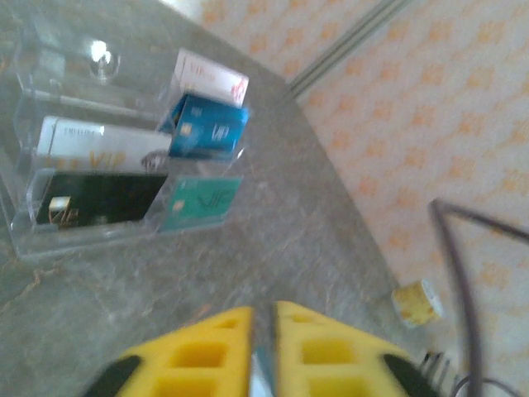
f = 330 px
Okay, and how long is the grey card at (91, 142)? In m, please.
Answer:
roughly 0.091 meters
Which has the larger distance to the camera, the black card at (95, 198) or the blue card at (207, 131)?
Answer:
the blue card
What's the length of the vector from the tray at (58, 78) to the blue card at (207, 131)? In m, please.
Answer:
roughly 0.122 meters
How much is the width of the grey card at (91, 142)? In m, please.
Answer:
roughly 0.030 meters
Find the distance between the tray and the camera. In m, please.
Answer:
roughly 0.202 meters
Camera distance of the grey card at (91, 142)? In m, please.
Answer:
roughly 0.204 meters
